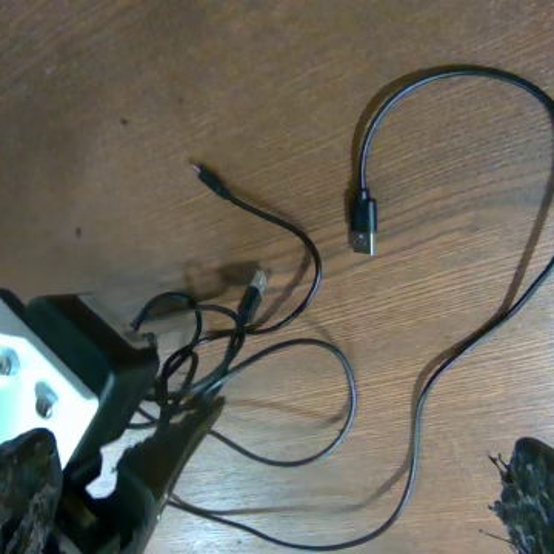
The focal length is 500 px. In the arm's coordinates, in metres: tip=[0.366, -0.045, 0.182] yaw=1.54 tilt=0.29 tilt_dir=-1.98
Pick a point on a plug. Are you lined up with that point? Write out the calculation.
Plug: at (362, 233)
Where the gripper would land: (385, 234)
Offset right in the picture ≈ -0.012 m
Offset up in the picture ≈ 0.001 m
Picture right, in the arm's axes = (cos(yaw), sin(yaw)) = (cos(1.54), sin(1.54)) = (0.031, 1.000)
Picture up, in the arm's axes = (-sin(yaw), cos(yaw)) = (-1.000, 0.031)
Move = offset right × picture right + offset up × picture up = -0.012 × (0.031, 1.000) + 0.001 × (-1.000, 0.031) = (-0.001, -0.012) m
New position = tip + move = (0.366, -0.045) + (-0.001, -0.012) = (0.365, -0.057) m
Distance to move = √((-0.001)² + (-0.012)²) = 0.012 m
Lined up (within 0.02 m)? 0.012 < 0.02, so yes
